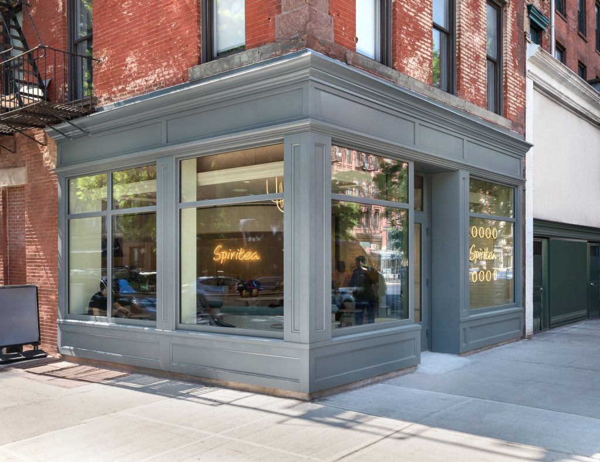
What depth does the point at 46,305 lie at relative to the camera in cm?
1100

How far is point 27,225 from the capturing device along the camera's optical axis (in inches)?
450

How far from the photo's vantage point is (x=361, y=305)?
832 cm

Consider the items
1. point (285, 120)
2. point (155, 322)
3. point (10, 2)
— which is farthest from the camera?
point (10, 2)

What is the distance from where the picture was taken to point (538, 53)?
13117mm

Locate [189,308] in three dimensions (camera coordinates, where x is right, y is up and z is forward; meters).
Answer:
(-1.60, -1.11, 8.69)

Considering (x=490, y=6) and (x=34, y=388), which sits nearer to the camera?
(x=34, y=388)

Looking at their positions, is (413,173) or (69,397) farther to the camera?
(413,173)

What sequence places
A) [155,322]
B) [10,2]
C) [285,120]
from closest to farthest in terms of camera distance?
[285,120]
[155,322]
[10,2]

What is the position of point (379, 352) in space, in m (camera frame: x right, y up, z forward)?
(1.11, -1.69, 8.38)

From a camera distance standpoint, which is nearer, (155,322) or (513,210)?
(155,322)

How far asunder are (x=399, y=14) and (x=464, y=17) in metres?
2.33

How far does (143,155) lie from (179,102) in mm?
1063

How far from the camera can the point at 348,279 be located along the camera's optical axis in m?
8.08

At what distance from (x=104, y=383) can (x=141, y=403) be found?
1561 mm

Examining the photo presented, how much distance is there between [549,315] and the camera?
1429 centimetres

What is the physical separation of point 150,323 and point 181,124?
3.06 metres

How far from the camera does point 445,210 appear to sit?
10.7m

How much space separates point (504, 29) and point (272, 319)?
328 inches

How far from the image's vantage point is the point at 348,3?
26.9ft

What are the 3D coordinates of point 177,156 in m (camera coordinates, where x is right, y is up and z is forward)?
(-1.79, 1.08, 8.79)

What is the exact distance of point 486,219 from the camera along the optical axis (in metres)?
11.4

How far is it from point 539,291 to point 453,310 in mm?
4290
